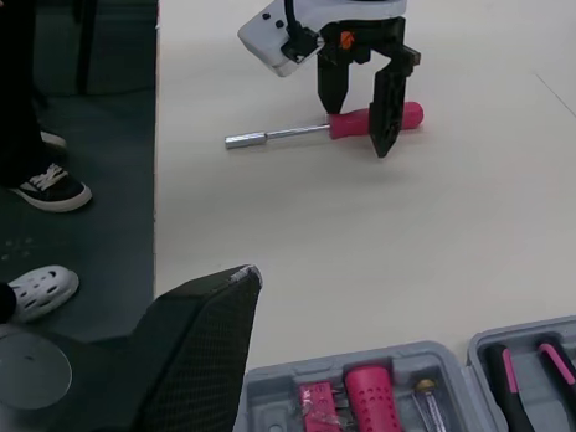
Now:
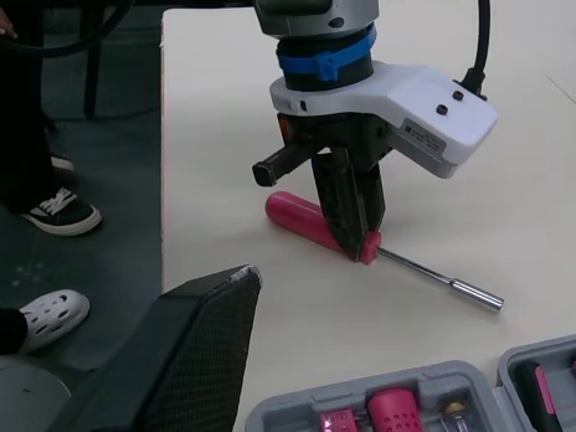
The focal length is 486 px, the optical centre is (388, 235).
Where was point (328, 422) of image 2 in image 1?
[307, 393]
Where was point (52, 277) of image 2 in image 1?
[41, 252]
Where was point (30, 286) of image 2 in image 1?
[19, 260]
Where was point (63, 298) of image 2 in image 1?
[53, 274]
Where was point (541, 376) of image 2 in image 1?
[508, 358]
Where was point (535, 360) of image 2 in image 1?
[503, 343]
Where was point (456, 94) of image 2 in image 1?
moved
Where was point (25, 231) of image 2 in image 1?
[14, 206]
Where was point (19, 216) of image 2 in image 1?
[8, 190]
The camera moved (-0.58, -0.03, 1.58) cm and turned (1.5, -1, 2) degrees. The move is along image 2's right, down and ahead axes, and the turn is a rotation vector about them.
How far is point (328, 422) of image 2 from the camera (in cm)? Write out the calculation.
Same point in image 1: (307, 393)
Lens distortion: small
With the camera's turn undone = (307, 393) rotated by (-1.5, 1, -2) degrees = (321, 409)
Shift in y = 409 − 422 = -13 px
Pixels from centre = 409 − 235 = 174 px
Depth = (focal length × move down − pixels from centre × move ahead) / shift = (486 × (-0.03) − 174 × 1.58) / (-13) = (-14.58 − 274.92) / (-13) = -289.5 / (-13) = 22.3 cm
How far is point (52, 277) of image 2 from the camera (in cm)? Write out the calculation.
Same point in image 1: (41, 252)
Lens distortion: small
With the camera's turn undone = (41, 252) rotated by (-1.5, 1, -2) degrees = (54, 276)
Shift in x = 54 − 52 = 2 px, too small to triangulate
Depth by eye ≈ 110.6 cm
